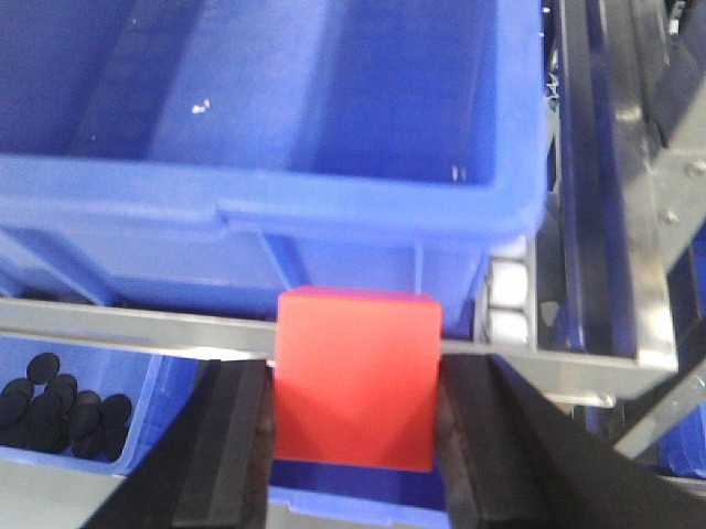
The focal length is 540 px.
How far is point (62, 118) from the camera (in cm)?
43.0
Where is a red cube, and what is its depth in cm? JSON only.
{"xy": [356, 376], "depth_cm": 11.0}
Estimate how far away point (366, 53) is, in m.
0.46
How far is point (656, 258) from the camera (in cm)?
33.7
